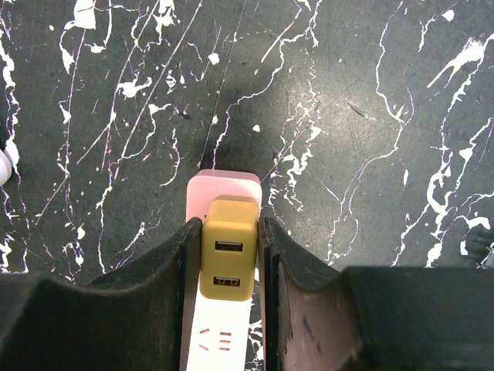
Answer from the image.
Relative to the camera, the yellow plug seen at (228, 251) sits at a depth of 5.4 inches.
